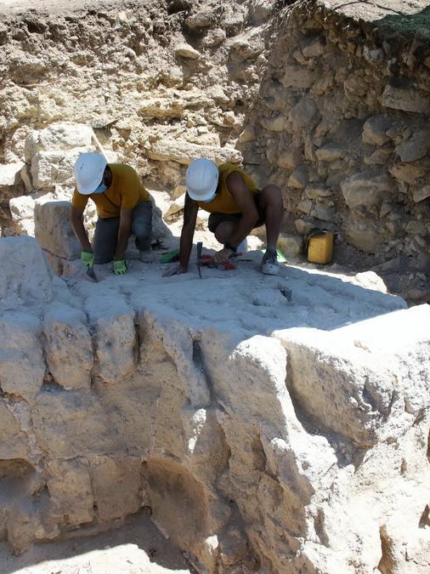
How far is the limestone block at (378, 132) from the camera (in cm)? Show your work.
Edge pixels: (377, 115), (377, 145)
Actual size ≈ 25.4 cm
Size in pixels = 145 - 115 = 30 px
Focal length ≈ 770 px
Depth = focal length · actual size / size in pixels = 770 · 25.4 / 30 = 651.9 cm
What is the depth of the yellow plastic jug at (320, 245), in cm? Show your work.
Edge pixels: (320, 230), (320, 265)
Actual size ≈ 30.9 cm
Size in pixels = 265 - 230 = 35 px
Depth = focal length · actual size / size in pixels = 770 · 30.9 / 35 = 679.8 cm
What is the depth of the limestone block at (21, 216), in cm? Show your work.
Edge pixels: (22, 195), (21, 234)
Actual size ≈ 33.2 cm
Size in pixels = √((22 - 21)² + (234 - 195)²) = 39 px
Depth = focal length · actual size / size in pixels = 770 · 33.2 / 39 = 655.5 cm
